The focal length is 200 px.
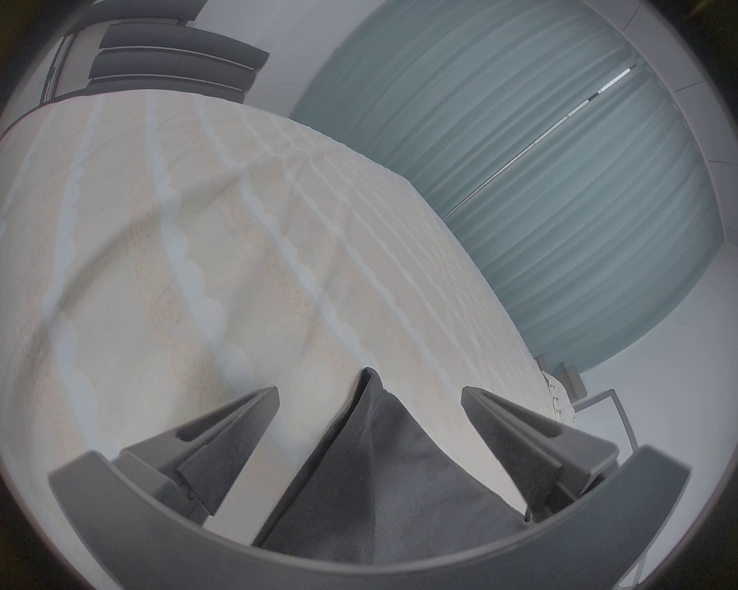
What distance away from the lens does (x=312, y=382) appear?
11.2 centimetres

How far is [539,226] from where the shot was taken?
0.946m

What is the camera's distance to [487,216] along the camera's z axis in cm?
108.0

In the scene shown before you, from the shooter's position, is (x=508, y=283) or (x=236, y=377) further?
(x=508, y=283)

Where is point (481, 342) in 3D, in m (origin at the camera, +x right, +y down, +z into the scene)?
(0.226, 0.094, 0.361)

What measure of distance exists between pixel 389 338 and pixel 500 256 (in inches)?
50.69

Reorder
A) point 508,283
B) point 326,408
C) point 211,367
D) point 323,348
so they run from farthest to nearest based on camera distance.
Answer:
point 508,283
point 323,348
point 326,408
point 211,367

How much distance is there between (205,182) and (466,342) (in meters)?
0.388

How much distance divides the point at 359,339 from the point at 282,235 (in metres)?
0.110

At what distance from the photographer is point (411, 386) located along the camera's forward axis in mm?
166

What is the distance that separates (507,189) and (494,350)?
109.5cm

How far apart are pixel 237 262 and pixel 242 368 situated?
0.229ft

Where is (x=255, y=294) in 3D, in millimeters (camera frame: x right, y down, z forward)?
(-72, -1, 117)

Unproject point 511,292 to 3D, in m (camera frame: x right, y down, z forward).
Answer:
(0.961, -0.017, 1.167)

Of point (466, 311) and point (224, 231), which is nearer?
point (224, 231)

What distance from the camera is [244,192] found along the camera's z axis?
15.3cm

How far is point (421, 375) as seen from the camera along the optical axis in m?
0.182

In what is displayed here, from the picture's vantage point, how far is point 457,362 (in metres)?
0.246

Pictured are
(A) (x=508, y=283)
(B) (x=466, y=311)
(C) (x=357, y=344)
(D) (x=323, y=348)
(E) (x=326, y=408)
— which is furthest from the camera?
(A) (x=508, y=283)

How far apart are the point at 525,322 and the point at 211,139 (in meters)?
1.701

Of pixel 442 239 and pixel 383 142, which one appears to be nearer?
pixel 442 239

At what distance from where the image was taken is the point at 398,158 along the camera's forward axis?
1.197 m

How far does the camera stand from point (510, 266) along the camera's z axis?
3.662 ft
